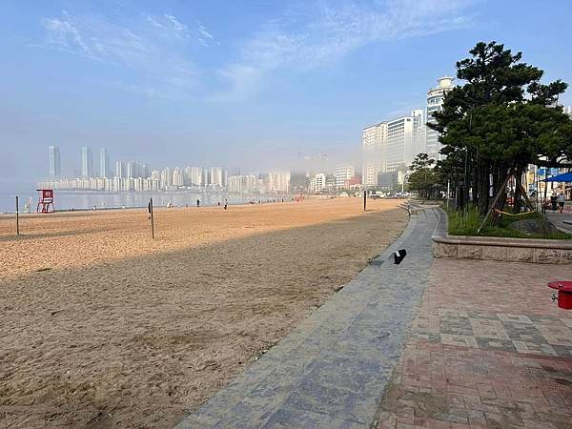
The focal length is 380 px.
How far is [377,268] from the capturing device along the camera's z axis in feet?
27.1

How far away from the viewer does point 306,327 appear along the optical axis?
15.2 feet

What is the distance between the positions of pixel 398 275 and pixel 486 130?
16.1 feet

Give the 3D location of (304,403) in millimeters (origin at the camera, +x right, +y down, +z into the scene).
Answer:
(140, 1424, 2859)

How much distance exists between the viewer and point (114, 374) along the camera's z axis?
11.9ft

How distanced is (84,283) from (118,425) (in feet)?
18.7

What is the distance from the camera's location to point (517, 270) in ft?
25.7

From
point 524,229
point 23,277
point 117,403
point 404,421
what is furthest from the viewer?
point 524,229

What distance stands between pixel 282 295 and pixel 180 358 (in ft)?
9.05

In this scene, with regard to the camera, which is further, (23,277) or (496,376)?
(23,277)

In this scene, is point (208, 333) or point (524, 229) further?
point (524, 229)

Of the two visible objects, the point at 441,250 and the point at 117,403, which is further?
the point at 441,250

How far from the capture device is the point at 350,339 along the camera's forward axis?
4172mm

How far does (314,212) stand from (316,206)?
15559 millimetres

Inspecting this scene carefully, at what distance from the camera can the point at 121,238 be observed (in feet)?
52.1

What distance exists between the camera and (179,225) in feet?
74.4

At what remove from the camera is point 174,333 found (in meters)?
4.76

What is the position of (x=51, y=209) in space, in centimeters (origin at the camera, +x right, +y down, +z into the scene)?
(-2696, -60, 4359)

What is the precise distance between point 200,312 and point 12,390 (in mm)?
2572

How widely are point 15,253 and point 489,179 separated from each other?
1683 centimetres

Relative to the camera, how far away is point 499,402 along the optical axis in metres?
2.82

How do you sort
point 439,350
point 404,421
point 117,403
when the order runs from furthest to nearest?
point 439,350, point 117,403, point 404,421

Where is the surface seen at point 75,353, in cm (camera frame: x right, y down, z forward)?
(-231, 152, 417)
